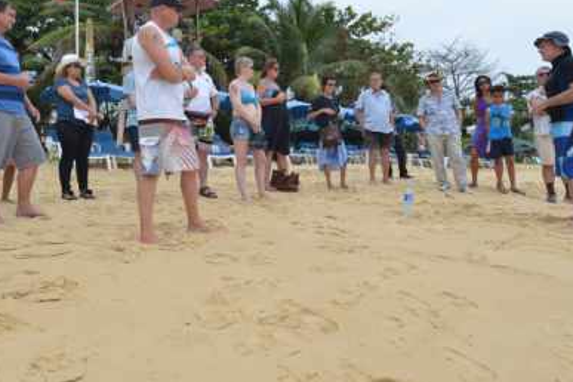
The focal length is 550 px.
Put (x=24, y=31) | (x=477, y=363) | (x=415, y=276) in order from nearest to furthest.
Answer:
(x=477, y=363) < (x=415, y=276) < (x=24, y=31)

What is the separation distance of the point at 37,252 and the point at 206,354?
56.4 inches

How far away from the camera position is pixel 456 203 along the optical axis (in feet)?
19.5

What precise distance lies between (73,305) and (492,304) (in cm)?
167

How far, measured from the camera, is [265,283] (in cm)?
236

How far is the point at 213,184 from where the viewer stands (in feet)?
25.4

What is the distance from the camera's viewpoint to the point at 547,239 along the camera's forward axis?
4056mm

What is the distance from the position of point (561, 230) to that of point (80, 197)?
408 centimetres

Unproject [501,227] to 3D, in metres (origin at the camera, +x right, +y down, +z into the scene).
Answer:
(1.58, 0.26, 4.47)

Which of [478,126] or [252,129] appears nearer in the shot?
[252,129]

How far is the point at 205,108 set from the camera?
517cm

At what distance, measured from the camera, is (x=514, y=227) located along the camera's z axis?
452 cm

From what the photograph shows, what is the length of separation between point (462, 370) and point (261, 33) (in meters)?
22.0

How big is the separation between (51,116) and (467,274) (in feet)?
58.4

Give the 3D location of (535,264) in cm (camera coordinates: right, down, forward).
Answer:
(131, 38, 323)

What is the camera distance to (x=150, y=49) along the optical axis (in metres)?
3.02

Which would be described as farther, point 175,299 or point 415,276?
point 415,276

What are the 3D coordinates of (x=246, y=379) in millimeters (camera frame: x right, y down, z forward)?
(-118, 523, 1581)

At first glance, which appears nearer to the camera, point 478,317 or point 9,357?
point 9,357

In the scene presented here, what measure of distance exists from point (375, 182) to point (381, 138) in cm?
67

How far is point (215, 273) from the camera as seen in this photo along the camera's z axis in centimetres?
248

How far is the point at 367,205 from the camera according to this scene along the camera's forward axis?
18.2 feet

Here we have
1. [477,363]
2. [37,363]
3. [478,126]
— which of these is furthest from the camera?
[478,126]
